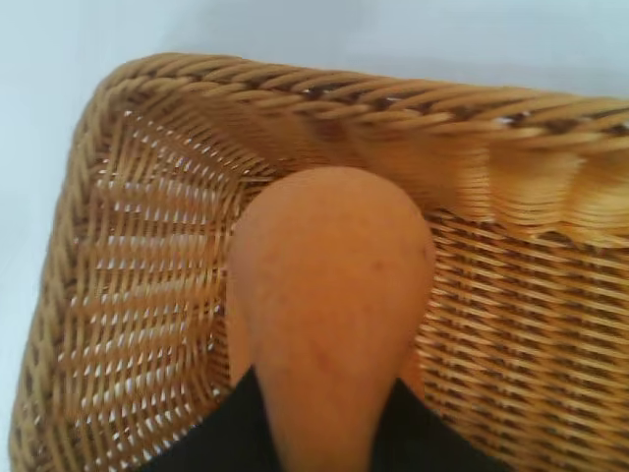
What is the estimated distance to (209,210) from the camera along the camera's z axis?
0.241m

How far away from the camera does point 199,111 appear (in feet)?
0.618

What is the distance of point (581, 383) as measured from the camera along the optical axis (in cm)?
18.5

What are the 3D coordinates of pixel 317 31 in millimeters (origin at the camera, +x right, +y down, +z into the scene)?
(0, -94, 248)

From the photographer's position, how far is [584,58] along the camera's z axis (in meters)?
0.202

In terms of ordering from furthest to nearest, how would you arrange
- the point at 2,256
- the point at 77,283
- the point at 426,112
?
the point at 2,256 → the point at 77,283 → the point at 426,112

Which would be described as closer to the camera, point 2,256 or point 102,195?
point 102,195

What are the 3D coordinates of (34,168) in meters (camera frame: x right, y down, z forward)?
(-0.179, -0.036, 0.323)

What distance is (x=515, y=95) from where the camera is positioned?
0.133m

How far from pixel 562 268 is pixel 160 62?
0.167 m

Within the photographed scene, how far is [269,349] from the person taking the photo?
97mm

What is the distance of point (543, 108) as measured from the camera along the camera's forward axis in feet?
0.425

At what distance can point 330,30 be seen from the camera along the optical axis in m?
0.245

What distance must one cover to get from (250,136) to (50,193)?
0.179m

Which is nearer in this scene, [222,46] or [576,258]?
[576,258]

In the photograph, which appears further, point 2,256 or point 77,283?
point 2,256

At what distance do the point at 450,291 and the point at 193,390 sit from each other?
0.434 feet

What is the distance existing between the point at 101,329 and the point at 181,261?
45 mm

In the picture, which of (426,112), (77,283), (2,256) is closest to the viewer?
(426,112)

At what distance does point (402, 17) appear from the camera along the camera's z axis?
0.232 metres

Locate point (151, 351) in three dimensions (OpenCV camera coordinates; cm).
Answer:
(-7.6, 5.8, 23.1)

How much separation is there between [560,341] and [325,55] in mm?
162

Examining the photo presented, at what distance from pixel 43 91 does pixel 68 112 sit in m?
0.029
